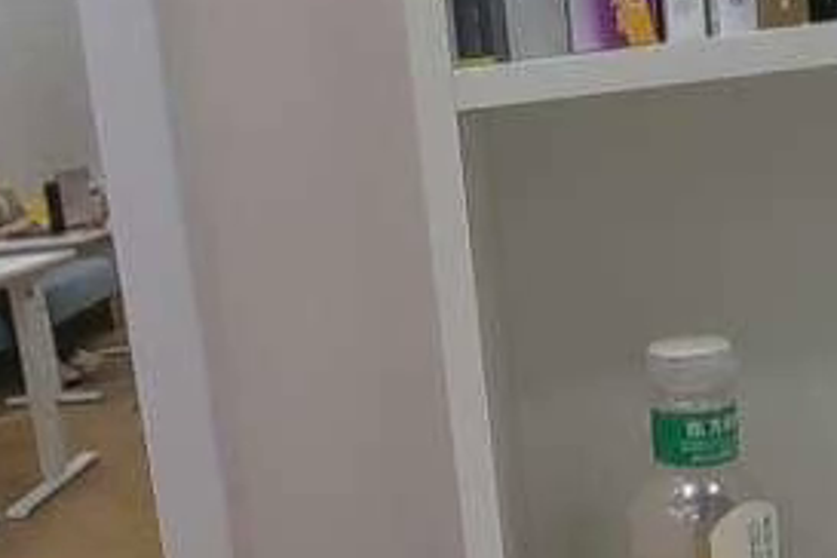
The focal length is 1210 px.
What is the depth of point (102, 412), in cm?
482.6
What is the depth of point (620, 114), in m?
0.75
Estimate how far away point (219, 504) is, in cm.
85.7
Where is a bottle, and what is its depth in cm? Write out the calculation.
Pixel: (706, 528)
Edges: (633, 527), (777, 520)
Span in pixels = √((777 - 633)² + (527 - 520)²) = 144 px
True span ≈ 6.7 cm
Distance = focal length × true span / span in pixels = 1210 × 6.7 / 144 = 56.3 cm
